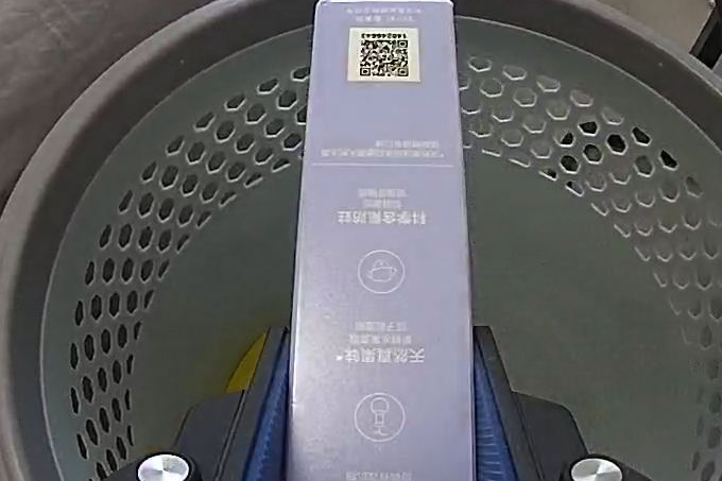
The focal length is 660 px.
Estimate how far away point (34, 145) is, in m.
0.213
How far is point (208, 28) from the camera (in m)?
0.213
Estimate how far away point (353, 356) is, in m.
0.107
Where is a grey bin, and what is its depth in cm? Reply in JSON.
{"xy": [118, 157], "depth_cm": 20.3}
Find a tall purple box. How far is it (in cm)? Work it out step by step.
Location: (380, 326)
Edge pixels: (289, 369), (473, 372)
Apparent size = √((473 − 289)² + (372 − 369)²) = 184 px
True size ≈ 3.0 cm
Depth = focal length × true size ÷ apparent size = 660 × 3.0 ÷ 184 = 10.8 cm
